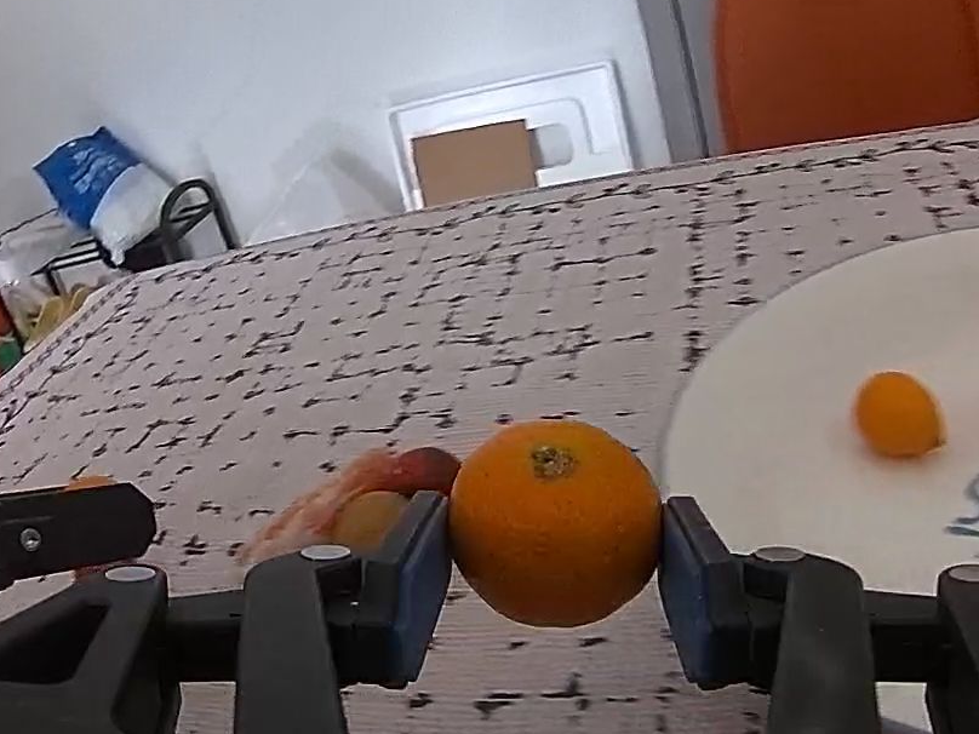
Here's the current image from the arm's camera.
For a 0.04 m opening, is the small orange fruit @ x=550, y=516 narrow enough? Reply YES or NO.
YES
Distance between the white plate @ x=760, y=440 and the small orange fruit @ x=550, y=516 please
Use m. Digits only.
0.136
